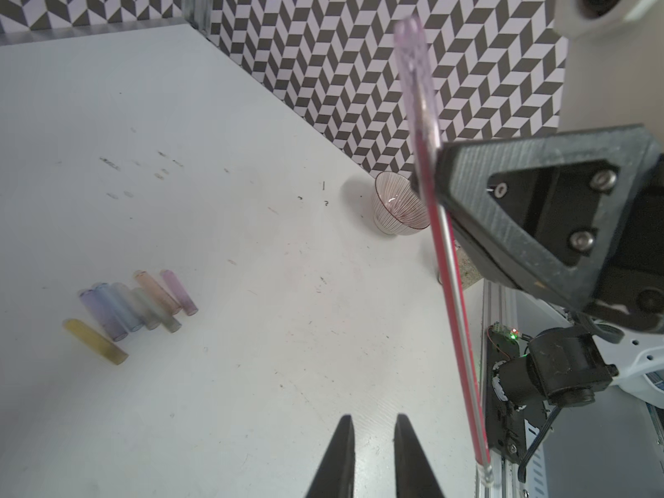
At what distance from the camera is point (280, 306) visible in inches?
12.99

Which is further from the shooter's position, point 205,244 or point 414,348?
point 414,348

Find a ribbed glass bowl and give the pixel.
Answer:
(399, 207)

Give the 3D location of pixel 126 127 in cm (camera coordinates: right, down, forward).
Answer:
(-24.4, -13.5, 37.7)

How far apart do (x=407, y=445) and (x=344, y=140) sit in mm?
624

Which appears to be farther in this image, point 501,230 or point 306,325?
point 306,325

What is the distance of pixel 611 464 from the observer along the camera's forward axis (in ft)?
1.372

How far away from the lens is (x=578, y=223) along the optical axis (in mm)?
95

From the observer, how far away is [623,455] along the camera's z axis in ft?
1.460

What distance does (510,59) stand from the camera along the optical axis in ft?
1.441

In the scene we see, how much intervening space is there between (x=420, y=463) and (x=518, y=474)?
1.392 feet

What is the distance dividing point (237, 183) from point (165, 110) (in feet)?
0.443

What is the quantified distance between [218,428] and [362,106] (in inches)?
21.90

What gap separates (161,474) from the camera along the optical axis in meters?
0.216

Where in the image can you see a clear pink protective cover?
(415,86)

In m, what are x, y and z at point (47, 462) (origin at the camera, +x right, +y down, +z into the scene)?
(-0.189, 0.134, 0.200)

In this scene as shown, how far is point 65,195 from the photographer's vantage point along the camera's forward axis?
0.992 feet

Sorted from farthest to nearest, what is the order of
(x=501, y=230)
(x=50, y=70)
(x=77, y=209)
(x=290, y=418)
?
(x=50, y=70), (x=77, y=209), (x=290, y=418), (x=501, y=230)

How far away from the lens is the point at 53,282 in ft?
0.850

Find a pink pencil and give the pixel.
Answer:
[455, 302]
